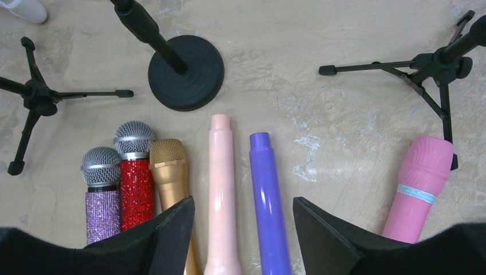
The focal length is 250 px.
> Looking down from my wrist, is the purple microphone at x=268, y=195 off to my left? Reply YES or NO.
NO
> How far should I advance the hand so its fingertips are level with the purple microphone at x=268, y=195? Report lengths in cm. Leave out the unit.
8.9
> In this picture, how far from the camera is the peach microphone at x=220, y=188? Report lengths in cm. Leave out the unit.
30.0
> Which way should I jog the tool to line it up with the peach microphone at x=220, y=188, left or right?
left
